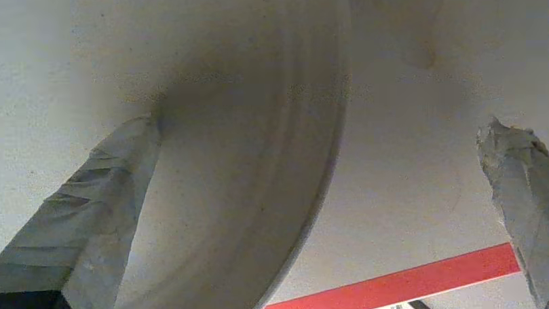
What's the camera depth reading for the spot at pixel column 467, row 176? 145 mm
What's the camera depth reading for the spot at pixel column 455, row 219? 144 mm
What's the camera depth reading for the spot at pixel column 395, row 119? 146 mm
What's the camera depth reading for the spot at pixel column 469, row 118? 146 mm
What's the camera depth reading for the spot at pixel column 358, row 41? 146 mm
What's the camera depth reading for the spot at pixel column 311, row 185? 120 mm
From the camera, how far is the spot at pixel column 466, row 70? 147 mm
